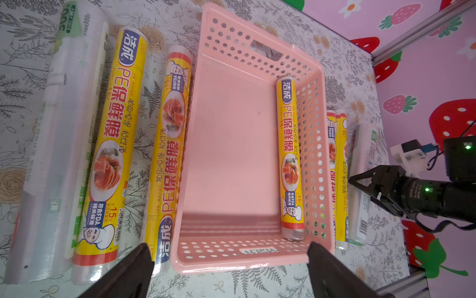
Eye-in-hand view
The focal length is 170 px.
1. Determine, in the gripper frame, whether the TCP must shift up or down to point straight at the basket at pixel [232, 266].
Down
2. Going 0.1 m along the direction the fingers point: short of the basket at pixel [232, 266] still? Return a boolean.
False
